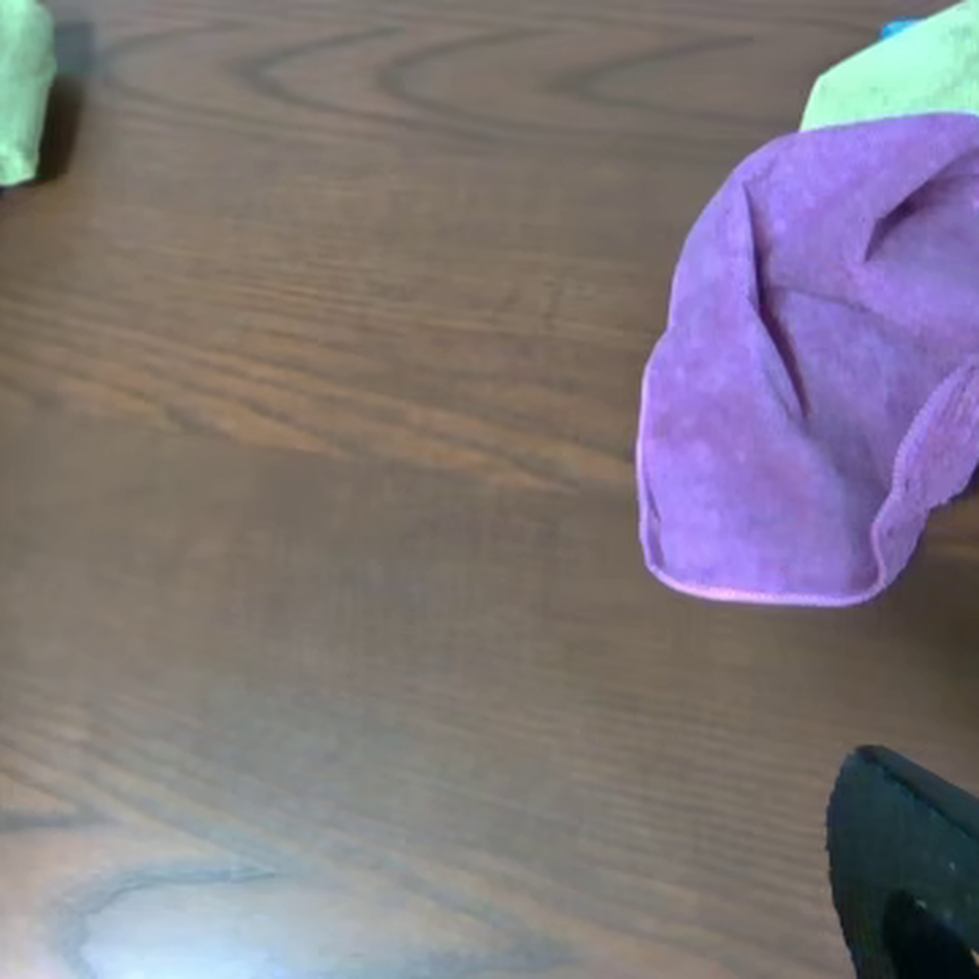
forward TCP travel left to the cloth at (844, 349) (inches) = 12.1
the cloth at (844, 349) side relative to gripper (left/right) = right
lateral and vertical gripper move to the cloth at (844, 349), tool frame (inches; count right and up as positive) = 7.7, -1.4
